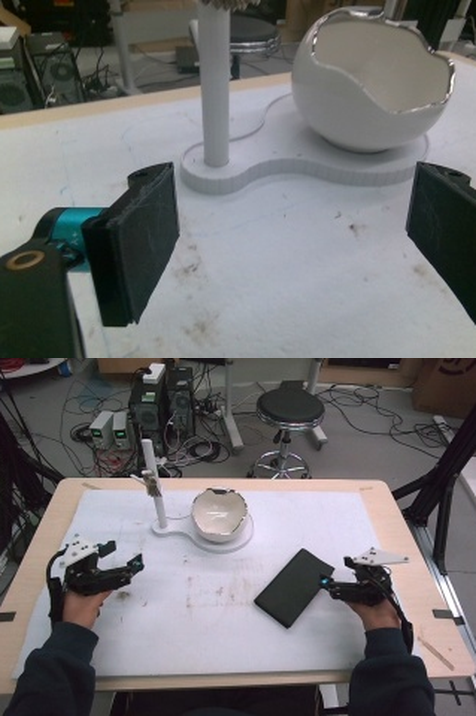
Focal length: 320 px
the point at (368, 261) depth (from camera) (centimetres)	21.0
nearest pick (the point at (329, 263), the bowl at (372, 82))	point at (329, 263)
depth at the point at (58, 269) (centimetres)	6.3
